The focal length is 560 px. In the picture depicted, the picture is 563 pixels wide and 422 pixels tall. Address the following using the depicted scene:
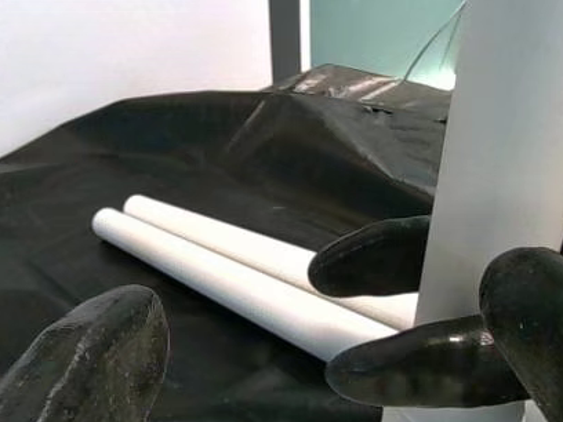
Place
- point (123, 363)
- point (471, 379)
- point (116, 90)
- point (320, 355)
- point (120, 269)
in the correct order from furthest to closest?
point (116, 90)
point (120, 269)
point (320, 355)
point (471, 379)
point (123, 363)

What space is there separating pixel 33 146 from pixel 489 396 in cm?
49.2

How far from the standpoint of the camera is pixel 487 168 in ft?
0.40

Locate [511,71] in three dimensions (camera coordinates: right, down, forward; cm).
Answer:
(4.6, -2.8, 11.1)

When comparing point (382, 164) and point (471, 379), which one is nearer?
point (471, 379)

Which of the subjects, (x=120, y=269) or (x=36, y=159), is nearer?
(x=120, y=269)

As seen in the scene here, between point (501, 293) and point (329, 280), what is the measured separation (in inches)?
4.54

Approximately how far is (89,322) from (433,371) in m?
0.09

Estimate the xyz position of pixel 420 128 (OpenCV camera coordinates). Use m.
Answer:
(0.129, -0.075, 0.515)

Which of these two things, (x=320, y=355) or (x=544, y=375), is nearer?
(x=544, y=375)

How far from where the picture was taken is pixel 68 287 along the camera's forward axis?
34.6cm

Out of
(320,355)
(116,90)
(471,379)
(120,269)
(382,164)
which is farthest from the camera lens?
(116,90)

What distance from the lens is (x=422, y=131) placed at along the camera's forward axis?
509mm

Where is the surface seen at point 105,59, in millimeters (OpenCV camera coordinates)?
(-182, -156, 578)

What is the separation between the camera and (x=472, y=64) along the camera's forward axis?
11.7cm

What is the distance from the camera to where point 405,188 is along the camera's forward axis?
434mm

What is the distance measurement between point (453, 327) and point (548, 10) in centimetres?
7.5

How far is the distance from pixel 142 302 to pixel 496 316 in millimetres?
62

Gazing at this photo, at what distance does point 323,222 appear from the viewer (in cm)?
41.6

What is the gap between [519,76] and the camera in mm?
111

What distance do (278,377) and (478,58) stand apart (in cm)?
21.8

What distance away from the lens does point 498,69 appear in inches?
4.44

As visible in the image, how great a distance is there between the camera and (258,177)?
47.2cm
